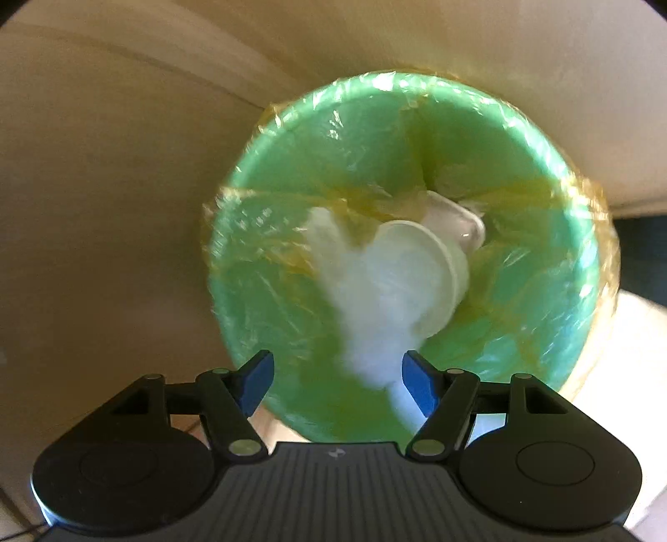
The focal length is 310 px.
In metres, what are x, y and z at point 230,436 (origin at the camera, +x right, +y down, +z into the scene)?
(-0.024, 0.034, 0.061)

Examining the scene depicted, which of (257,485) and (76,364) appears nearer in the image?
(257,485)

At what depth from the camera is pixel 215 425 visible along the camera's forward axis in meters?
0.07

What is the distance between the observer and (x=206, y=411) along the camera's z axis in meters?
0.07

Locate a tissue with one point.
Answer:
[367,317]

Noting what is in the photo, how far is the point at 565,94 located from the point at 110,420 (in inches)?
9.86

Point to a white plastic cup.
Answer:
(434,266)

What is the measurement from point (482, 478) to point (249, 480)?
43mm

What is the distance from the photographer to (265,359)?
0.12 meters

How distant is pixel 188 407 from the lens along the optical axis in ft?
0.27

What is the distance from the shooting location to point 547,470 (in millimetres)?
43

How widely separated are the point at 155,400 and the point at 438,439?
7.4 centimetres

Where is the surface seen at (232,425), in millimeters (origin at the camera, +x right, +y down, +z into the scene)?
(-25, 34, 67)

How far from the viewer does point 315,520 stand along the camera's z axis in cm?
3.9

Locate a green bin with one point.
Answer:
(542, 174)

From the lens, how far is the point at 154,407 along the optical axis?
0.221 ft

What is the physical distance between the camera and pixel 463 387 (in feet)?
0.28

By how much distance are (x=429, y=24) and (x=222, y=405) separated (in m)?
0.20

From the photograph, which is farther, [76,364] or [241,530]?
[76,364]
